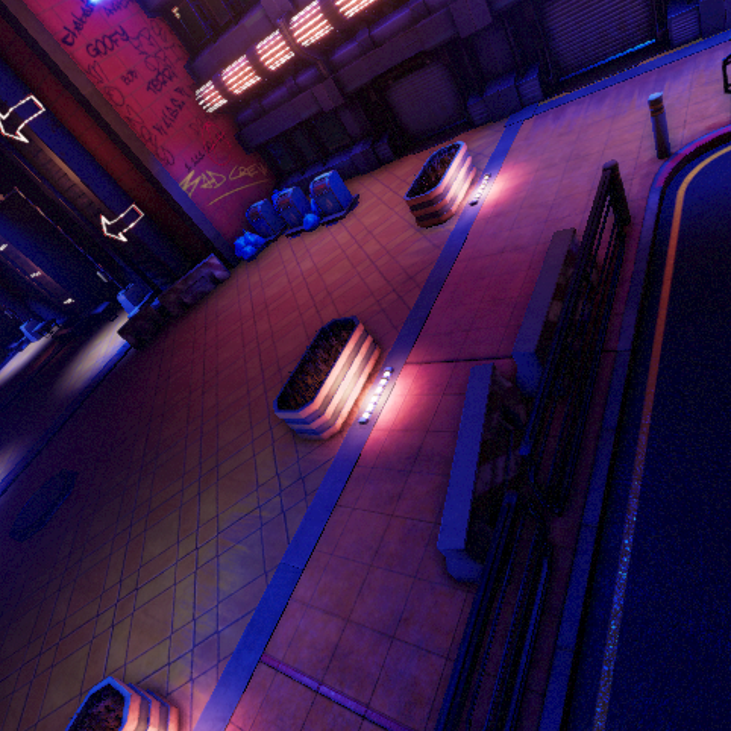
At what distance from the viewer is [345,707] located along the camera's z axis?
4984 millimetres

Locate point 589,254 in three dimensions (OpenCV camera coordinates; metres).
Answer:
(2.80, -1.37, 6.05)

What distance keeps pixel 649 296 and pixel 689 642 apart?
465 centimetres

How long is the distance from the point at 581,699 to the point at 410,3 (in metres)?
15.4

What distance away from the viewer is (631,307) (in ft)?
21.9

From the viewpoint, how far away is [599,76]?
12356 millimetres

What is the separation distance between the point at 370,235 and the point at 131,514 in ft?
29.2

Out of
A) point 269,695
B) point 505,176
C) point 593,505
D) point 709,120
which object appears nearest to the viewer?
point 593,505

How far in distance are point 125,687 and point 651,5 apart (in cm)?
1625

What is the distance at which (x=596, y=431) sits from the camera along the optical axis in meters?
5.64

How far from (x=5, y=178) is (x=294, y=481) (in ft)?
65.0

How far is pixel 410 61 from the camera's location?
47.3 feet

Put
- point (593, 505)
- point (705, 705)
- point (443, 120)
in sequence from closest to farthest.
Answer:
point (705, 705) → point (593, 505) → point (443, 120)

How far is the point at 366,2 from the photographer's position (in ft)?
42.8

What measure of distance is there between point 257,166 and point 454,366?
14.8 metres

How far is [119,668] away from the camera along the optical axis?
23.7 ft

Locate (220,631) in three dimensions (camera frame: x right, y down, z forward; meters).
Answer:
(-2.01, 3.74, 6.63)

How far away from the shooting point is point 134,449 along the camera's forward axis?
480 inches

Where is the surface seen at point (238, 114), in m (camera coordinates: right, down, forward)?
(-4.53, -8.99, 18.39)

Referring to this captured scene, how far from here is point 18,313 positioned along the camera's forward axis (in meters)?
29.8

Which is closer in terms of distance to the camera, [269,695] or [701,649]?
[701,649]

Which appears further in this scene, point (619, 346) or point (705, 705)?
point (619, 346)

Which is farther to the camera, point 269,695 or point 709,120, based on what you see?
point 709,120
